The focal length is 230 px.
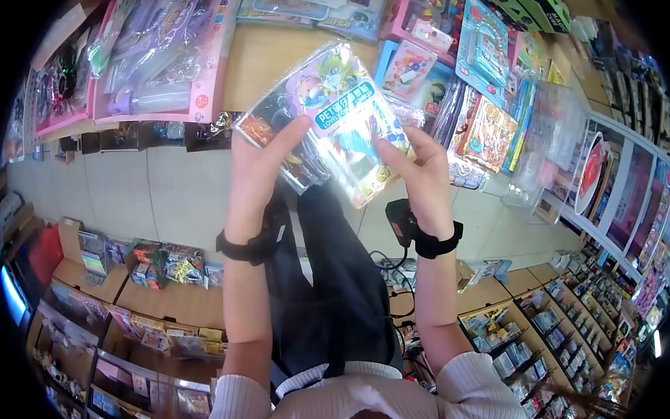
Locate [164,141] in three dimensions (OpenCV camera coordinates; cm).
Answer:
(-68.4, -27.3, 69.7)

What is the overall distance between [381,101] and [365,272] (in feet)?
1.459

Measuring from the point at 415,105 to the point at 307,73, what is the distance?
0.195 meters

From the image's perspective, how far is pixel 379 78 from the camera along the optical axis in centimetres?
24.9

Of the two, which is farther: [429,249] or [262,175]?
[429,249]

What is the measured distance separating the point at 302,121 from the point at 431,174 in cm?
13.5

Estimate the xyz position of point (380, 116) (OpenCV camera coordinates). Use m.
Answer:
(0.044, -0.093, 0.210)

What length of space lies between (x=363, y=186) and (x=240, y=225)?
0.432ft

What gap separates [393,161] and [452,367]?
274 mm

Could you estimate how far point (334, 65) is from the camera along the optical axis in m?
0.178

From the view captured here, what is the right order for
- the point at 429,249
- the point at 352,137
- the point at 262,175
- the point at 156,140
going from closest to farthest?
the point at 262,175 < the point at 352,137 < the point at 429,249 < the point at 156,140

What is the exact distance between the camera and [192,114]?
21.4 cm

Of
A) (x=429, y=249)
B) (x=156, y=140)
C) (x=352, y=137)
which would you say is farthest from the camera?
(x=156, y=140)

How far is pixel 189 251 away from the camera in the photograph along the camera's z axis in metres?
1.057

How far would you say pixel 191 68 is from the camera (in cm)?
17.8

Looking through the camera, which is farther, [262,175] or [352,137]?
[352,137]

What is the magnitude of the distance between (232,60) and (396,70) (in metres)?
0.215

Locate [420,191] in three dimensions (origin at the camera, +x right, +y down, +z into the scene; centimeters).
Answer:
(8.5, -1.8, 21.7)

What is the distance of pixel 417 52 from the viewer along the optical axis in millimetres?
230

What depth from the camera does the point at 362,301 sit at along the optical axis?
1.597ft

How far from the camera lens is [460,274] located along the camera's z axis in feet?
4.756

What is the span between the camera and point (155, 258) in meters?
0.943
